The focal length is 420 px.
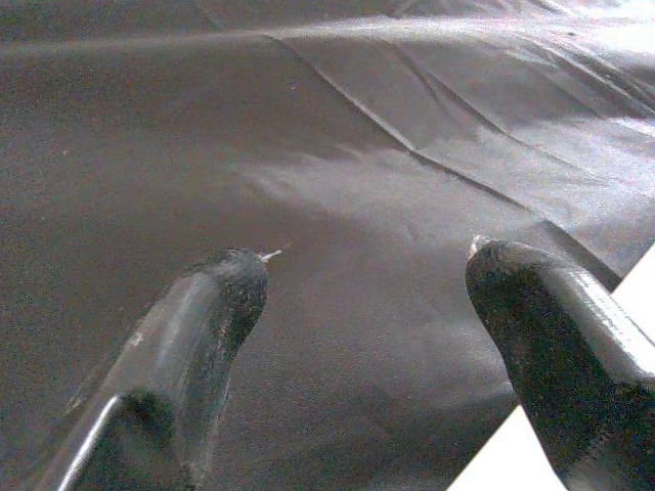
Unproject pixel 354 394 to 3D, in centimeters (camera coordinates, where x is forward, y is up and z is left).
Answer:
(16.8, -6.1, -1.0)

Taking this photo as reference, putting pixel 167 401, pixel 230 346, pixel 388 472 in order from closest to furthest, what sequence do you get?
pixel 167 401 < pixel 230 346 < pixel 388 472

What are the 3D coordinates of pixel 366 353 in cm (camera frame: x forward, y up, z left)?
(18.0, -4.7, -1.5)

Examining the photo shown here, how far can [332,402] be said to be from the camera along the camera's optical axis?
16.6cm

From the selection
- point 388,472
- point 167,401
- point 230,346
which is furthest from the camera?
point 388,472

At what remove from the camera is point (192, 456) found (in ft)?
0.218

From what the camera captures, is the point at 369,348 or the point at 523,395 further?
the point at 369,348

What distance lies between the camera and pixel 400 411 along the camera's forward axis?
6.44 inches

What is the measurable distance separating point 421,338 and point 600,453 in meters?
0.124

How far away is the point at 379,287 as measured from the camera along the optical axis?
205 mm

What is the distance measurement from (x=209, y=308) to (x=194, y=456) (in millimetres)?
24

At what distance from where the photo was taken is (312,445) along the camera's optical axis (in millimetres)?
155

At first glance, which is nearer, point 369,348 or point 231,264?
point 231,264

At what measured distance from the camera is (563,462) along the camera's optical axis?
0.067 meters

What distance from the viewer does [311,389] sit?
0.169m

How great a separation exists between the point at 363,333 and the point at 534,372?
0.114m

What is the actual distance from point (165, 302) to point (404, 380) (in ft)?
0.418

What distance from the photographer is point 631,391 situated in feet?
0.183

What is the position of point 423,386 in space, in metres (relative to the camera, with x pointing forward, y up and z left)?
(0.170, -0.058, -0.038)

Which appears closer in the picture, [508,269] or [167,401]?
[167,401]

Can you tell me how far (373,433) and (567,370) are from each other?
4.24 inches

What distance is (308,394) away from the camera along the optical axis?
6.60 inches
